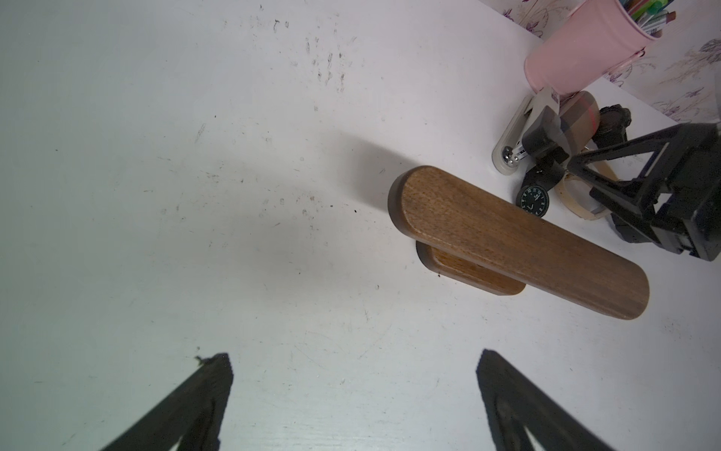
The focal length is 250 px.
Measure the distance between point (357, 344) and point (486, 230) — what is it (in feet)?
0.444

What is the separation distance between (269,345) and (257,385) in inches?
1.00

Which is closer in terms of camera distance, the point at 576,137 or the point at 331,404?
the point at 331,404

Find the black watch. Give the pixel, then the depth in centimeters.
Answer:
(533,199), 31.0 centimeters

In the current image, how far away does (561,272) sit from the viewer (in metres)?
0.199

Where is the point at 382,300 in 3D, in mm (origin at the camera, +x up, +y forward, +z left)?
(-68, 233, -24)

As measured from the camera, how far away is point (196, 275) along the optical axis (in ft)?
0.627

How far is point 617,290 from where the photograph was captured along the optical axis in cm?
21.4

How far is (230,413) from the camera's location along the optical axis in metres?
0.177

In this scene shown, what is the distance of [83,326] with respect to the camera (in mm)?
164

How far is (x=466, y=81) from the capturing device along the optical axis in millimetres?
351

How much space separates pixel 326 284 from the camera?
0.220m

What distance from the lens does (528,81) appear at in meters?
0.399

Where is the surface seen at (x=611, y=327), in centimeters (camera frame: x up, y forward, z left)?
(-12.5, 32.0, -32.4)

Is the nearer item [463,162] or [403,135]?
[403,135]

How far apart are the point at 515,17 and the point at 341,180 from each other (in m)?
0.476

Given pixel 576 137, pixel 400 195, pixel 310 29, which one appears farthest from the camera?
pixel 576 137

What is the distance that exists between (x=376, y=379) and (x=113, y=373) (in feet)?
0.606
